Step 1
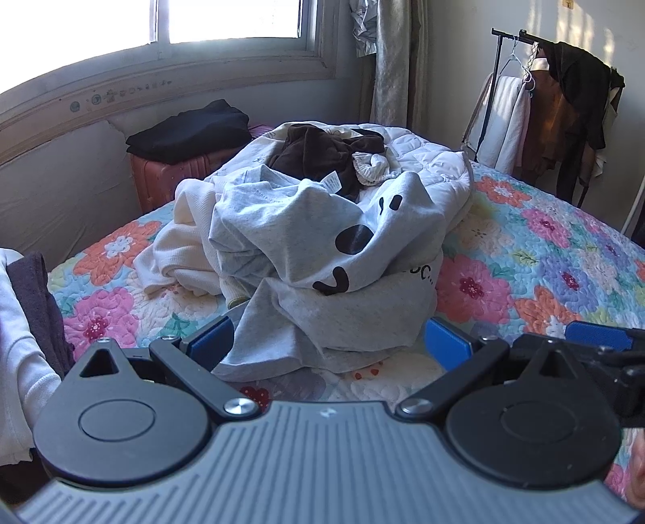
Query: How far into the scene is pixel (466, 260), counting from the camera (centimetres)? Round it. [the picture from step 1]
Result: 50 cm
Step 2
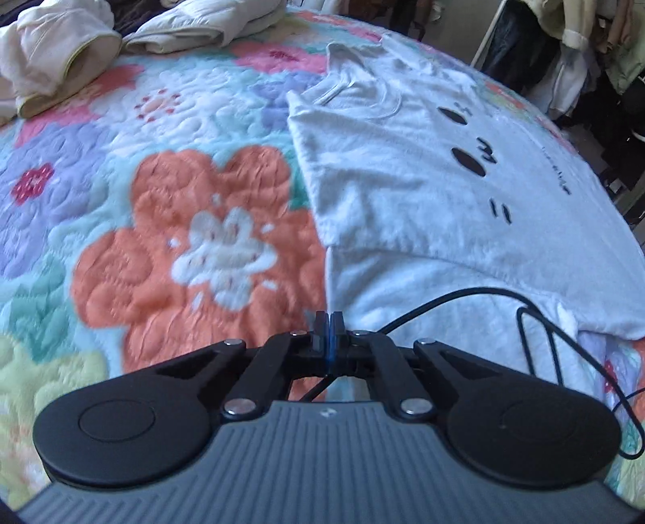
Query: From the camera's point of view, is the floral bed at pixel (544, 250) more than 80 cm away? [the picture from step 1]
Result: no
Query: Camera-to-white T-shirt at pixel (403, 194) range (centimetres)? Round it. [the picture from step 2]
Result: 23 cm
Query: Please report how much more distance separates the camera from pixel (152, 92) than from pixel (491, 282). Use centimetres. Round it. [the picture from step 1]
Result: 29 cm
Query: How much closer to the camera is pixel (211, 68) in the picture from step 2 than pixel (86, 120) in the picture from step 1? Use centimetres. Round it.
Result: 32 cm
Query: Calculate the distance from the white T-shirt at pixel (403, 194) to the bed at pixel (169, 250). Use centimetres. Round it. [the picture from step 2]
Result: 18 cm
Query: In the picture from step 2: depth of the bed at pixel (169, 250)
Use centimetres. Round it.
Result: 16 cm
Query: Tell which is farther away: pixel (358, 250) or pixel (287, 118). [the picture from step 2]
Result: pixel (287, 118)
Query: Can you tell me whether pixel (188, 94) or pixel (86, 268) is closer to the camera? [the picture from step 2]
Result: pixel (86, 268)
